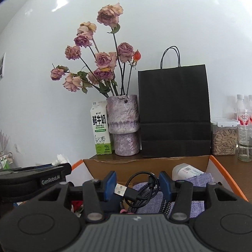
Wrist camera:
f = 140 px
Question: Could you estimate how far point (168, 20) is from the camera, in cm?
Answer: 51.3 centimetres.

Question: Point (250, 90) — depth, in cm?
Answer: 42.9 centimetres.

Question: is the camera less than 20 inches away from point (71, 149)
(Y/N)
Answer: N.

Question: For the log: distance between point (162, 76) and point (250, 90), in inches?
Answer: 15.4 inches.

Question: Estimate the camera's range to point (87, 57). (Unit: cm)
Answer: 69.5 centimetres.

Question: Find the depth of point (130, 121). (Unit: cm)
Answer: 54.8 centimetres.

